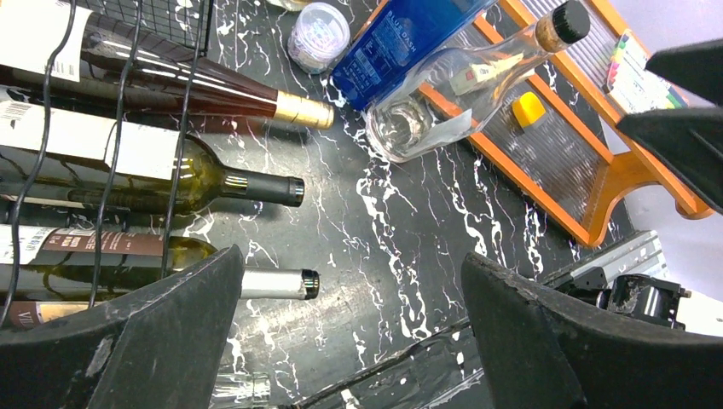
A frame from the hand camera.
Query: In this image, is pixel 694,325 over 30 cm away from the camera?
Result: Yes.
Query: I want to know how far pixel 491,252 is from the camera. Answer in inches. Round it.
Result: I'd say 21 in.
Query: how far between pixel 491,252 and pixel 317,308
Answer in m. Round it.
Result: Approximately 0.27 m.
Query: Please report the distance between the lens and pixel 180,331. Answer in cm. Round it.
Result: Around 10 cm.
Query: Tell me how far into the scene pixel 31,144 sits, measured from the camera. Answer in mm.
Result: Roughly 251 mm from the viewpoint.
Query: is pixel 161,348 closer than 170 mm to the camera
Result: Yes.
